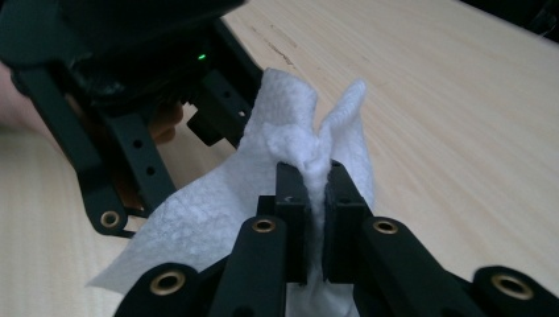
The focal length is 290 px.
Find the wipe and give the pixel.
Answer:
(218, 198)

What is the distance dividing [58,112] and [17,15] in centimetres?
3.0

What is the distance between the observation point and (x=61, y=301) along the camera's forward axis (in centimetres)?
14.3

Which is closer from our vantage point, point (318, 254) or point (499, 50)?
point (318, 254)

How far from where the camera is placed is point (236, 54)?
124 millimetres

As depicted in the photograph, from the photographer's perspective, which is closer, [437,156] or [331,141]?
[331,141]

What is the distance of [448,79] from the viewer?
0.30m

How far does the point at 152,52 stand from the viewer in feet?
0.33

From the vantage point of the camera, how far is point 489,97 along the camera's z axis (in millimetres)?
281

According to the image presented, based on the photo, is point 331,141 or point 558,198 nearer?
point 331,141

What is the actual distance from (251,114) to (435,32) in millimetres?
363

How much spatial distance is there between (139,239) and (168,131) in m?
0.09

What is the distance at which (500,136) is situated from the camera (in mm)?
243

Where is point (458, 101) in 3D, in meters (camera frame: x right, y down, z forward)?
(0.172, -0.055, 0.273)

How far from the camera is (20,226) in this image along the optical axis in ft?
0.55

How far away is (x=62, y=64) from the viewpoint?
9.0 cm

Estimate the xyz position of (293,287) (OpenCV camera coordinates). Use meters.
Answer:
(0.004, 0.038, 0.085)
